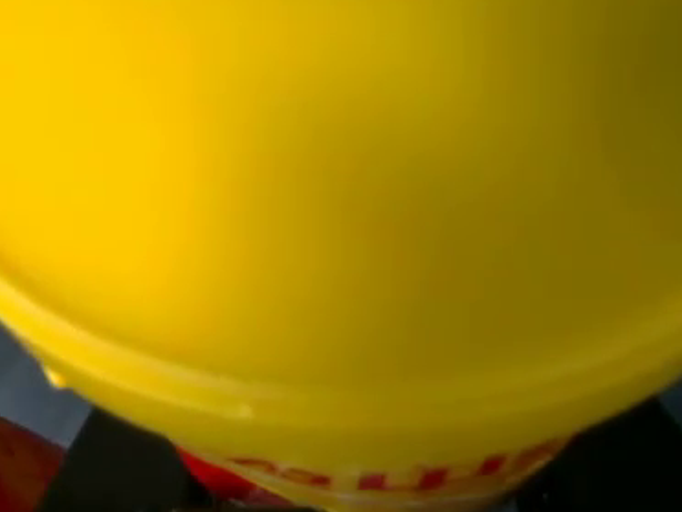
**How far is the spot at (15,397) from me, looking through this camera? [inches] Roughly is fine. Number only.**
10

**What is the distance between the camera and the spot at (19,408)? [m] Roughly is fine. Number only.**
0.26

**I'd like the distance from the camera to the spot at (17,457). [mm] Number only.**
115

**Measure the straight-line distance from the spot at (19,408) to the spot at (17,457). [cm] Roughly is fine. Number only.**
16

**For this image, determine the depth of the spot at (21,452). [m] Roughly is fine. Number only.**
0.12

